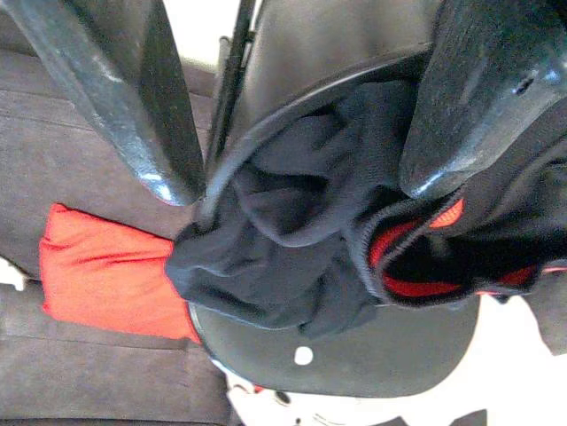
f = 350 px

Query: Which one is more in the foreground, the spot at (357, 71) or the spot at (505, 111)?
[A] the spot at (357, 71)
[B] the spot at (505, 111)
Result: [B] the spot at (505, 111)
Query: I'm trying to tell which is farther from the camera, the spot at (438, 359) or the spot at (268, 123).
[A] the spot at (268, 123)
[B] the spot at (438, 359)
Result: [B] the spot at (438, 359)
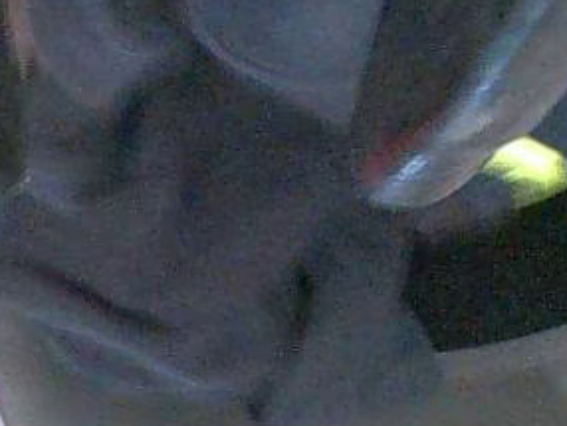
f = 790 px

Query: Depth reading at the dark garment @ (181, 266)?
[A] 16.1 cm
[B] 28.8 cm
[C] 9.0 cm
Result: [B] 28.8 cm
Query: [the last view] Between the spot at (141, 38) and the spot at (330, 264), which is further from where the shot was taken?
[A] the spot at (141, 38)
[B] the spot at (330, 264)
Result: [B] the spot at (330, 264)
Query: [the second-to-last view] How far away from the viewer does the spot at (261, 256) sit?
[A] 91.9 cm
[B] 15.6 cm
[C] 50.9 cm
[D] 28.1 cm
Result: [D] 28.1 cm
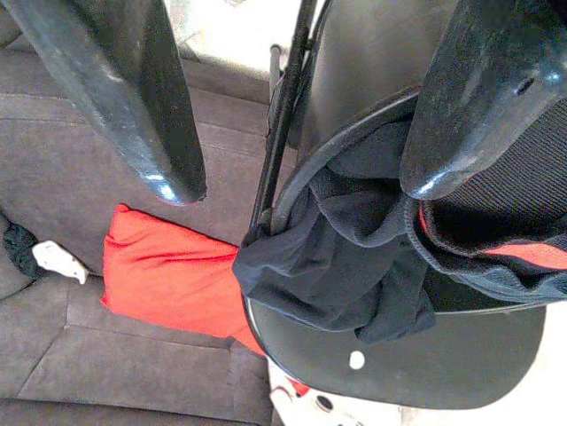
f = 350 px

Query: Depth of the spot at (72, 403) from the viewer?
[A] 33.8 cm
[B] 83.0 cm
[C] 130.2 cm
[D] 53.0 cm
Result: [B] 83.0 cm
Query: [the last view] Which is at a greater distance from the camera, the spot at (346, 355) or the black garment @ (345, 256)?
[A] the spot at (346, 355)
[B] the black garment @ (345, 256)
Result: [A] the spot at (346, 355)
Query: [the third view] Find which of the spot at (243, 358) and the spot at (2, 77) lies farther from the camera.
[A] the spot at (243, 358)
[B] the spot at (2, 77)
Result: [A] the spot at (243, 358)
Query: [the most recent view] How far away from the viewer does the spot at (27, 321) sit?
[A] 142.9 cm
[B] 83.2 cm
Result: [B] 83.2 cm
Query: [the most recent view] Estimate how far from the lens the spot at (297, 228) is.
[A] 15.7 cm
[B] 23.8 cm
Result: [B] 23.8 cm
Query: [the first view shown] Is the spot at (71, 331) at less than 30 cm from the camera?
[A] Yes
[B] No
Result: [B] No
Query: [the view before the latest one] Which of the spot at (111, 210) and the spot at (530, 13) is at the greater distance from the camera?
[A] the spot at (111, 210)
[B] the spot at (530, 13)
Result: [A] the spot at (111, 210)
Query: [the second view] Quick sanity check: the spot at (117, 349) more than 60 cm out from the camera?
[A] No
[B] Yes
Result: [A] No
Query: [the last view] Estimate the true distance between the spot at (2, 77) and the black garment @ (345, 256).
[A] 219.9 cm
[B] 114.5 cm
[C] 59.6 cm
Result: [C] 59.6 cm
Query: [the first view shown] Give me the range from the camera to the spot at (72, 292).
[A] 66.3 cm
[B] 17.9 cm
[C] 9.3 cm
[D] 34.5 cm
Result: [A] 66.3 cm
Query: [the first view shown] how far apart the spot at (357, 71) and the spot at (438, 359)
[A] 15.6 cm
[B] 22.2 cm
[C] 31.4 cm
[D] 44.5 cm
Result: [D] 44.5 cm
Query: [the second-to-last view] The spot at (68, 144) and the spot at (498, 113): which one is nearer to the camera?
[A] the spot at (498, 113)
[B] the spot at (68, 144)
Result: [A] the spot at (498, 113)
